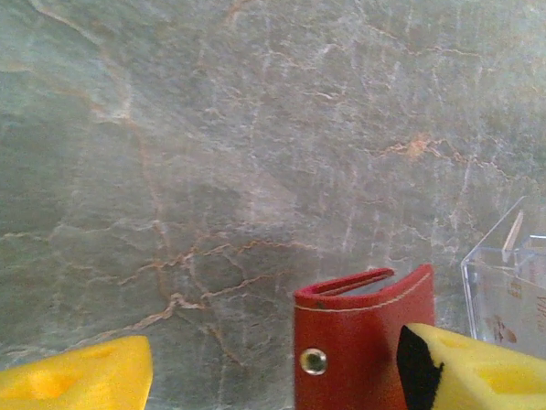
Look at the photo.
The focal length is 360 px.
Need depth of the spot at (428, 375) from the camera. I'd estimate 7.6 cm.
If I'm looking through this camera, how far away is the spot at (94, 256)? Looks like 11.2 cm.
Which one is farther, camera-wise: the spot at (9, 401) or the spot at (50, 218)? The spot at (50, 218) is further away.
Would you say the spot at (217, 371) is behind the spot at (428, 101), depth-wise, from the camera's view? nope
